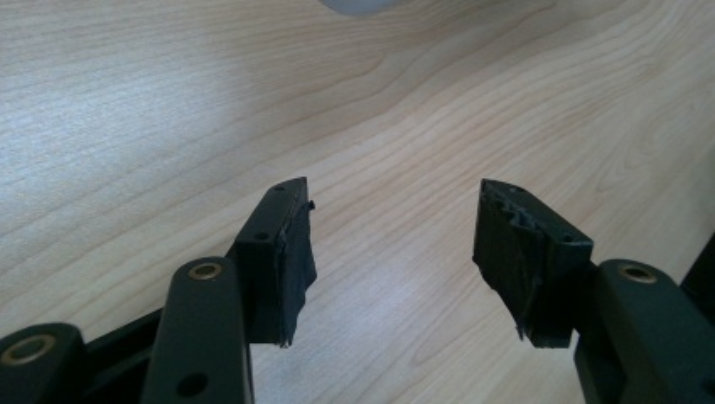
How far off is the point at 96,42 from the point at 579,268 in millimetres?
146

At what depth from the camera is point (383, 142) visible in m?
0.165

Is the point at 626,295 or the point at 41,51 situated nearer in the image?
the point at 626,295

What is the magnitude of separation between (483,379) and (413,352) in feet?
0.167

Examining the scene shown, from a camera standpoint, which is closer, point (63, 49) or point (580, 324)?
point (580, 324)

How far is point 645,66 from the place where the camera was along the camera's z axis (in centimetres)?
30.0

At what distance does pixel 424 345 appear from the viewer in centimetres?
17.1

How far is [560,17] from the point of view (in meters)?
0.242

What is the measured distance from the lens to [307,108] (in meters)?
0.148

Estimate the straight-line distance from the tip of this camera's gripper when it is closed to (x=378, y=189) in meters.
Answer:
0.052

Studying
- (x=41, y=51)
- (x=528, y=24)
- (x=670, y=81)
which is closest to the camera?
(x=41, y=51)

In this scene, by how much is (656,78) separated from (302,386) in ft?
1.218

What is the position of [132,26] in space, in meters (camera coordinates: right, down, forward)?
(-0.073, -0.057, 0.117)

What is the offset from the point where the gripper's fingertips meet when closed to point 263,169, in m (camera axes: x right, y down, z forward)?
(-0.045, -0.014, 0.026)

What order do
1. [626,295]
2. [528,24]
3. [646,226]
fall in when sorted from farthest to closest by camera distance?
[646,226] > [528,24] > [626,295]

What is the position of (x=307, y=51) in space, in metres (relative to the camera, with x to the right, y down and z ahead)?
(-0.020, -0.061, 0.148)

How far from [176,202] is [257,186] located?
2.8cm

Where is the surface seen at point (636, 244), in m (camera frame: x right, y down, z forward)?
(0.216, 0.033, 0.281)

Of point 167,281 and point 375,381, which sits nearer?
point 167,281

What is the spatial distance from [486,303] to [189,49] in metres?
0.179

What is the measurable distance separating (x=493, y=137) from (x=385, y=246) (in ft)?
0.304

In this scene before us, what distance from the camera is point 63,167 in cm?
10.7

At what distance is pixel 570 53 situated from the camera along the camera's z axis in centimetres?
24.6

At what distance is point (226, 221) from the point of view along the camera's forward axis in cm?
13.0

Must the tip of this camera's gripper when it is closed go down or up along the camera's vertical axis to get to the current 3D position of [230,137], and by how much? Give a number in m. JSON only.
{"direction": "up", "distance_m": 0.025}

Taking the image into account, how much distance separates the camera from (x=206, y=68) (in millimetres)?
129

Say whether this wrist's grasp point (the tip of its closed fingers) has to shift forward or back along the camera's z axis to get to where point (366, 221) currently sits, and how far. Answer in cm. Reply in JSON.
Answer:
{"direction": "forward", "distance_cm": 4.7}
